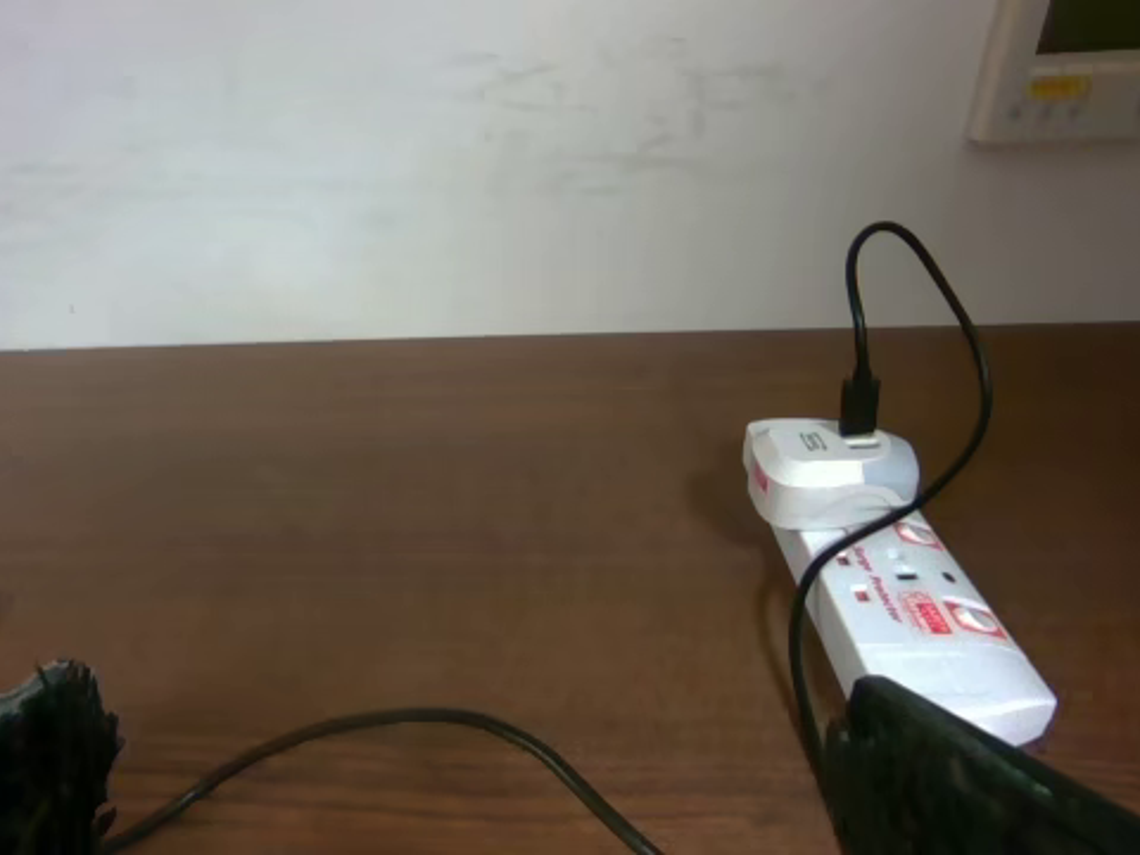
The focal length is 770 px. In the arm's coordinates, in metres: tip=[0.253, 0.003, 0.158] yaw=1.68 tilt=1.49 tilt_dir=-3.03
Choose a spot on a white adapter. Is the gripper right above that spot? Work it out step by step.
White adapter: at (908, 628)
Where the gripper would land: below the picture
Gap right in the picture ≈ 0.159 m
Gap up in the picture ≈ 0.155 m
Picture right, in the arm's axes = (cos(yaw), sin(yaw)) = (cos(1.68), sin(1.68)) = (-0.109, 0.994)
Picture up, in the arm's axes = (-sin(yaw), cos(yaw)) = (-0.994, -0.109)
Move = gap right × picture right + gap up × picture up = 0.159 × (-0.109, 0.994) + 0.155 × (-0.994, -0.109) = (-0.171, 0.141) m
New position = tip + move = (0.253, 0.003) + (-0.171, 0.141) = (0.082, 0.144) m
Length of the move = √((-0.171)² + 0.141²) = 0.222 m
Lined up (within 0.02 m)? 0.222 ≥ 0.02, so no
